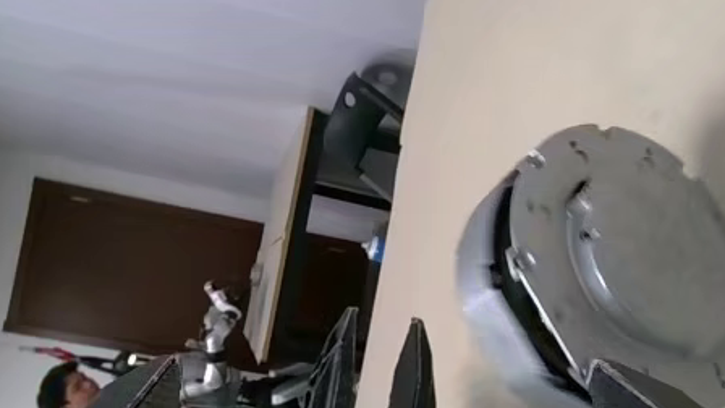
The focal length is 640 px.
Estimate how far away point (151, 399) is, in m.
0.09
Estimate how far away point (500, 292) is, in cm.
16.7
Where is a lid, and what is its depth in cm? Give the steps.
Location: (643, 267)
Edges: (551, 139), (720, 405)
Apparent size = sqrt((720 - 551)^2 + (405 - 139)^2) = 315 px
True size: about 8.7 cm
Distance = focal length * true size / apparent size = 640 * 8.7 / 315 = 17.7 cm
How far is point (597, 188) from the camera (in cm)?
17.9
